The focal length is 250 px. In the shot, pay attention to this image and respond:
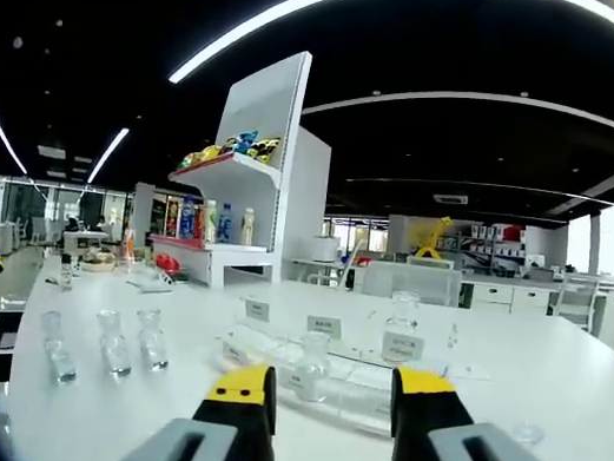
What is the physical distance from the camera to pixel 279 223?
3.850ft

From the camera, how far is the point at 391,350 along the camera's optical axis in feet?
0.845

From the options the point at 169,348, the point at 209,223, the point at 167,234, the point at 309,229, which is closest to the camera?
the point at 169,348

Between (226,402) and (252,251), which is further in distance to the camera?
(252,251)

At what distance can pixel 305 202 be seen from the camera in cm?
345.2

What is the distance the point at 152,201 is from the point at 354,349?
856.6 centimetres

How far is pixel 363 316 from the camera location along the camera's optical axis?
27.72 inches

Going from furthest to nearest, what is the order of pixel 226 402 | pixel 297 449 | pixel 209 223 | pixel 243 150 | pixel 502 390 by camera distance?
pixel 243 150 → pixel 209 223 → pixel 502 390 → pixel 297 449 → pixel 226 402

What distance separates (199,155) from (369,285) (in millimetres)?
1136

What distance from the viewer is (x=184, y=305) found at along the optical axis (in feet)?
2.029

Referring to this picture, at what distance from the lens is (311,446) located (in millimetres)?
182

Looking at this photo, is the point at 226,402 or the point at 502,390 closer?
the point at 226,402

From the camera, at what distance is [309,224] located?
3.531 m

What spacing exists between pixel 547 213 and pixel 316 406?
22.136 ft

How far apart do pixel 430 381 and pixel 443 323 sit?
701 mm

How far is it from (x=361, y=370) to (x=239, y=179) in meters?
1.097

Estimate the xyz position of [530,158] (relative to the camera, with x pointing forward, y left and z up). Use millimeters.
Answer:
(2622, -3474, 1261)

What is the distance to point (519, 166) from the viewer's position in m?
2.985

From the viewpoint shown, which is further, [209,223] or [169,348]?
[209,223]

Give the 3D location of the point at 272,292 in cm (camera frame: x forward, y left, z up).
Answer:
(94.4, 13.6, -24.1)

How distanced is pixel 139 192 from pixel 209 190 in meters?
7.109

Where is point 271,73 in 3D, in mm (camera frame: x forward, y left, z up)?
(1352, 252, 1001)

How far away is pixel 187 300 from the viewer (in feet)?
2.259
